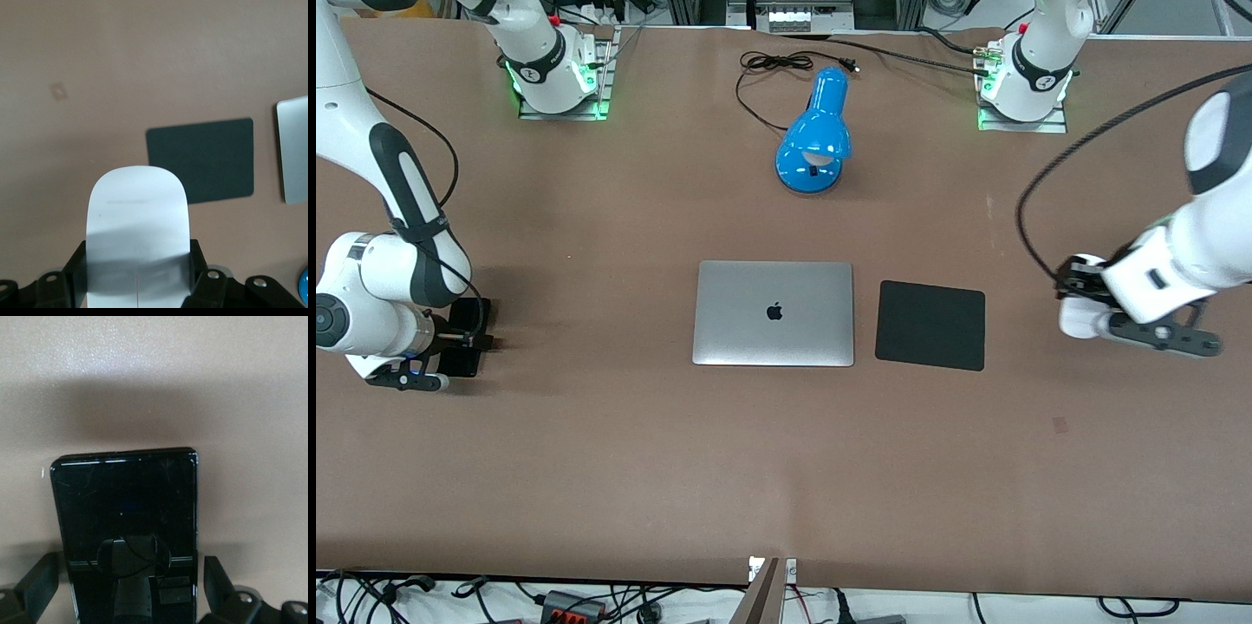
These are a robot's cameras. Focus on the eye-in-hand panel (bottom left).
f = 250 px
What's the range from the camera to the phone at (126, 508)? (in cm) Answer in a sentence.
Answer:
The phone at (126, 508) appears at a camera distance of 12cm.
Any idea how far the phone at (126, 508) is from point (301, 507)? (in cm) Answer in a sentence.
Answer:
The phone at (126, 508) and point (301, 507) sit about 10cm from each other.
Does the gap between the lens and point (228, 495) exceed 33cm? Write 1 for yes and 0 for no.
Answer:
0
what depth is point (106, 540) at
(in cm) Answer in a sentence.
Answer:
Looking through the camera, point (106, 540) is about 13cm away.
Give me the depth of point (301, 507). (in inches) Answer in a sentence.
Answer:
Relative to the camera, point (301, 507) sits at a depth of 6in.
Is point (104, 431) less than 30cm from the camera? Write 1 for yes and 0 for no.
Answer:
1
